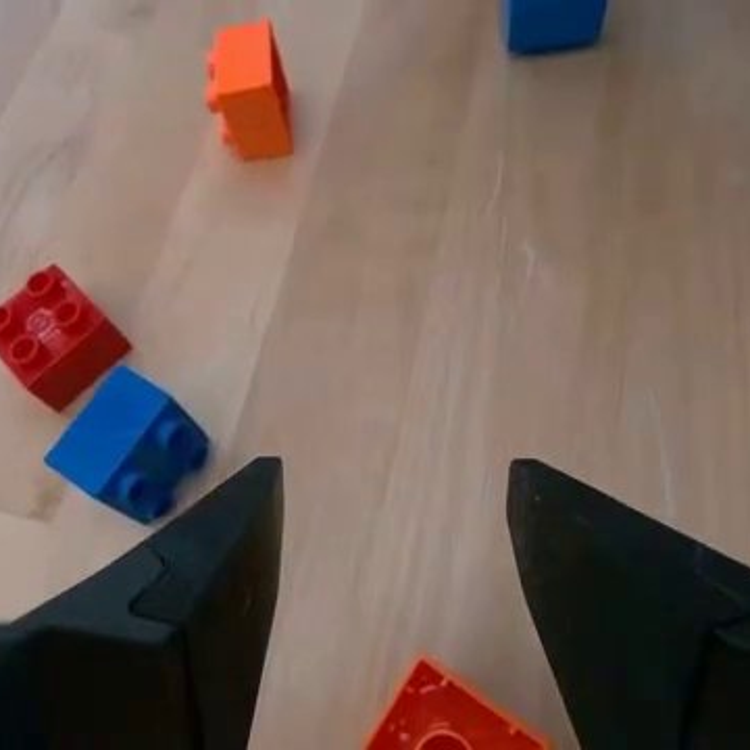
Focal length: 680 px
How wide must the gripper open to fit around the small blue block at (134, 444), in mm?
approx. 32 mm
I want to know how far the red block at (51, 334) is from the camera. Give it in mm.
approx. 202 mm
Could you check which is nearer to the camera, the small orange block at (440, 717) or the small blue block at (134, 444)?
the small orange block
